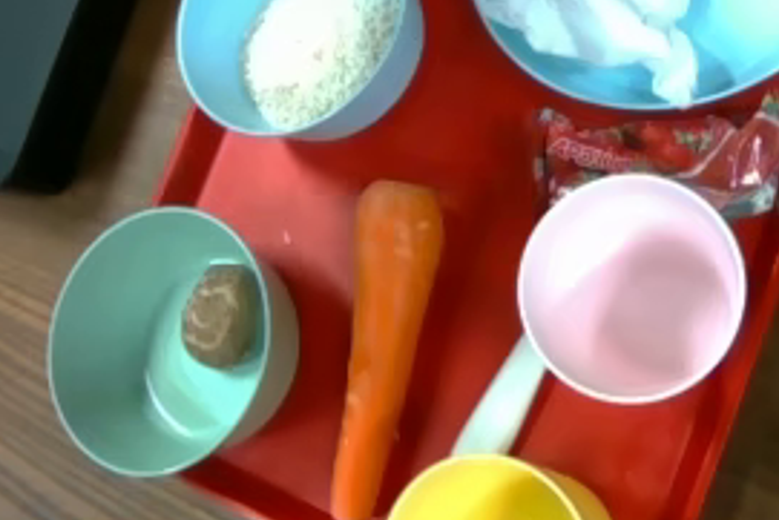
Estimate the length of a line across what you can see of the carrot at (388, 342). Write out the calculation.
Physical size ≈ 14.1 cm
Opposite edges: (373, 512), (403, 186)
Apparent size = √((403 - 373)² + (512 - 186)²) = 327 px
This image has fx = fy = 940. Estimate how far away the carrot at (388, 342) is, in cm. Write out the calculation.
Distance = focal length · physical size / apparent size = 940 · 14.1 / 327 = 40.5 cm
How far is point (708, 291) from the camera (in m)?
0.33
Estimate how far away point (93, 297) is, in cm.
43.3
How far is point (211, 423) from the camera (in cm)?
44.4
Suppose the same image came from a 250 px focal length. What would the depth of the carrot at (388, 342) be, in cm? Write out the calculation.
Distance = focal length · physical size / apparent size = 250 · 14.1 / 327 = 10.8 cm
